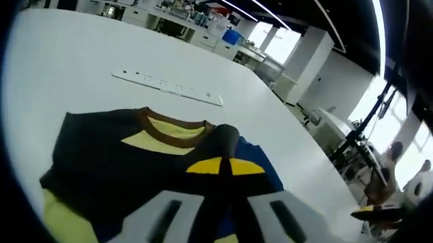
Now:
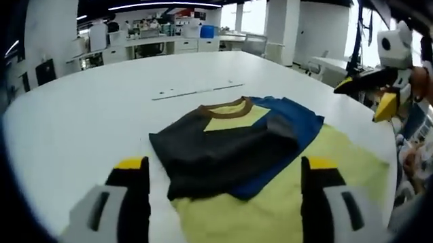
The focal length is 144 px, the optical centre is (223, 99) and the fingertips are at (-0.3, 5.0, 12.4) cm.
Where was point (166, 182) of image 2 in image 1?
[48, 168]
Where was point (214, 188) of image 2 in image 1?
[77, 209]
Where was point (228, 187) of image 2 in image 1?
[92, 220]
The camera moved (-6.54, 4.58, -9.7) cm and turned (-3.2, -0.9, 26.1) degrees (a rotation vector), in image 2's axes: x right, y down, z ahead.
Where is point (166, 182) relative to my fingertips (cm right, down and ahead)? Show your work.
In image 1: (48, 168)
Lens distortion: too large to triangulate
Estimated depth: about 15.9 cm
Right of the camera: about -7.7 cm
Down from the camera: about 11.3 cm
From the fingertips = (right, down, depth) - fingertips = (-7.7, 11.3, 15.9) - (-0.3, 5.0, 12.4) = (-7.4, 6.3, 3.5) cm
Between the fingers? no
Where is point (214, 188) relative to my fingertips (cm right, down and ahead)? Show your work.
In image 1: (77, 209)
Lens distortion: too large to triangulate
Estimated depth: about 15.1 cm
Right of the camera: about -1.1 cm
Down from the camera: about 10.9 cm
From the fingertips = (right, down, depth) - fingertips = (-1.1, 10.9, 15.1) - (-0.3, 5.0, 12.4) = (-0.8, 5.9, 2.7) cm
Between the fingers? no
